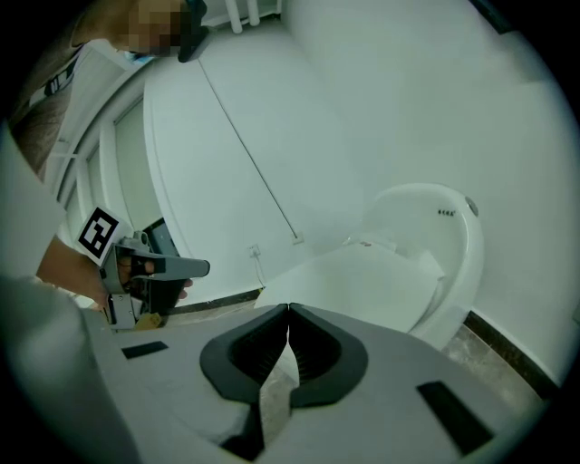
<question>Give an estimate of the distance between the surface at (278, 247) and the surface at (170, 259).</question>
<answer>Estimated: 35.1 inches.</answer>
<question>how far the surface at (235, 173) from the surface at (210, 147)</question>
<answer>I'd say 11.6 inches.</answer>
<question>Depth reading at the surface at (230, 164)?</question>
<answer>34.4 inches from the camera.</answer>
<question>Which one is farther, camera-wise: the surface at (235, 173) or the surface at (170, 259)?</question>
<answer>The surface at (235, 173).</answer>
<question>How far away from the viewer does the surface at (381, 240) sit?</question>
<answer>16.5 inches or so.</answer>
<question>How far from the camera would you say the surface at (314, 205) is?</question>
<answer>It's 38.4 inches away.</answer>
